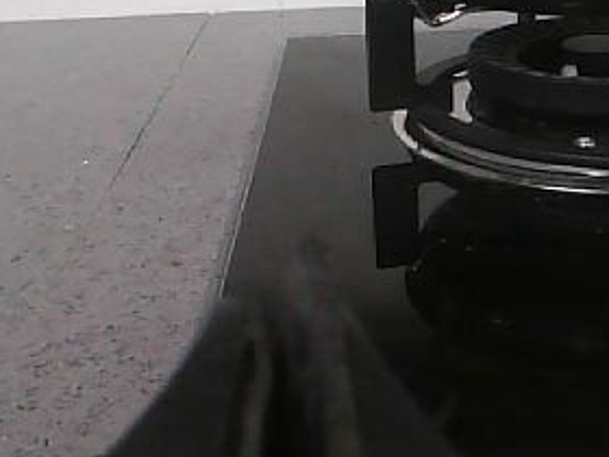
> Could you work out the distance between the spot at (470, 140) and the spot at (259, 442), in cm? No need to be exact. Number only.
33
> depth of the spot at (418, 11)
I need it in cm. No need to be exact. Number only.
43
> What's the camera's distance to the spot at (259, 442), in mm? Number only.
97
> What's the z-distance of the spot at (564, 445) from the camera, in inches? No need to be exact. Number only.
11
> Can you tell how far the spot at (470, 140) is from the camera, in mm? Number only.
420
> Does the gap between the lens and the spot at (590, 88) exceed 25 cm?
Yes
